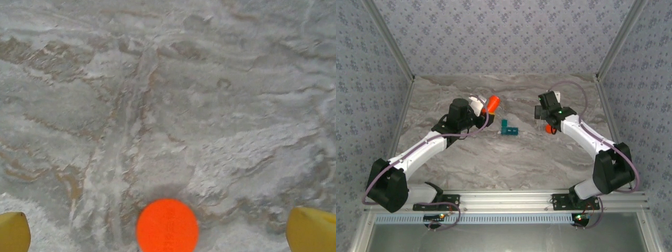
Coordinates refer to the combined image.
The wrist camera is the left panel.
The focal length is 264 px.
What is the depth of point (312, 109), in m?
0.277
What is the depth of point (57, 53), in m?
0.267
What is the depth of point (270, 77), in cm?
28.3
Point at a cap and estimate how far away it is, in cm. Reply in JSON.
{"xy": [167, 230], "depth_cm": 21.1}
